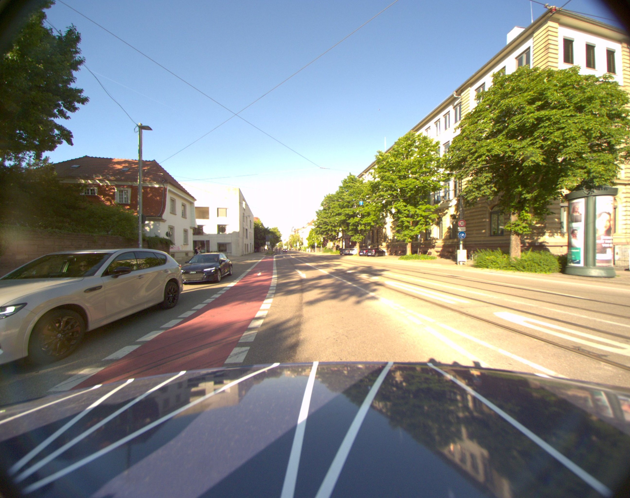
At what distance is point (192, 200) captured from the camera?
2798cm

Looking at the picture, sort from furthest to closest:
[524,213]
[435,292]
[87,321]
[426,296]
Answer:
[524,213], [435,292], [426,296], [87,321]

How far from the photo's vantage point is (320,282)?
10.6 m

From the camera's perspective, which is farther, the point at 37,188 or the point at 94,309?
the point at 37,188

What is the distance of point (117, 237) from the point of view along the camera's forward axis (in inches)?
558

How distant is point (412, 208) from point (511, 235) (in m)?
10.5

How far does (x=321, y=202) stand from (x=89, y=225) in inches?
1797

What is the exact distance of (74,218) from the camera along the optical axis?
1216cm

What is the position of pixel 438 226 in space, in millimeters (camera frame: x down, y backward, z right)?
(-3384, -29708, 16391)

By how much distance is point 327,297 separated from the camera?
7.59 m

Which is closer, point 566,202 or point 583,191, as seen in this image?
point 583,191

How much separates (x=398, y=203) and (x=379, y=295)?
19.7 meters

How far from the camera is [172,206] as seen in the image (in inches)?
951

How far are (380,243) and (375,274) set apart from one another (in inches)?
1306

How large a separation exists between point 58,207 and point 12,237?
438 centimetres

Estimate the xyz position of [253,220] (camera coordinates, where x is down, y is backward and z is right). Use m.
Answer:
(-9.82, -69.90, -19.87)

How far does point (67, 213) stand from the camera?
11537 millimetres

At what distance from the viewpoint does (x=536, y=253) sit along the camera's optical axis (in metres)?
14.6

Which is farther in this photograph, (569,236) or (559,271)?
(559,271)

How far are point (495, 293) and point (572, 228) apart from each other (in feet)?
27.7

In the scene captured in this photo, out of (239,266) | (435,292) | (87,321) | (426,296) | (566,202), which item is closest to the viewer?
(87,321)

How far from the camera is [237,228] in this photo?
4411cm

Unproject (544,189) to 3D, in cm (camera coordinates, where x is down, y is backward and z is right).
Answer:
(-346, -1241, 1281)
